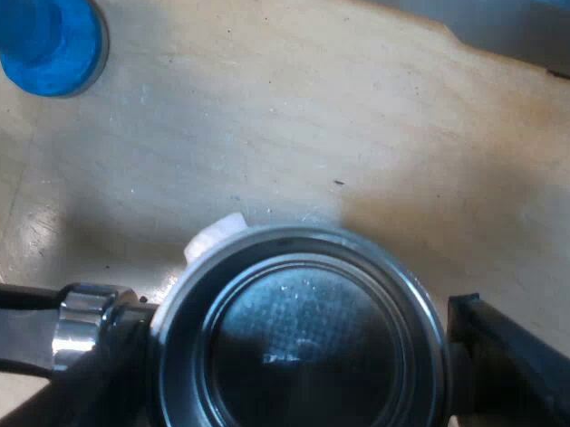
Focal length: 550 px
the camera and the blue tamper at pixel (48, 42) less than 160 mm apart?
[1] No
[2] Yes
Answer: 1
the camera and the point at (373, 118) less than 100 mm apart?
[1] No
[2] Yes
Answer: 1
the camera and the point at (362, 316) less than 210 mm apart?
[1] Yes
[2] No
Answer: 1
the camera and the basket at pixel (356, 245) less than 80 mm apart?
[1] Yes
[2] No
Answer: 2
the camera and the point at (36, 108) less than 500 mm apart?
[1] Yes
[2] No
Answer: 1
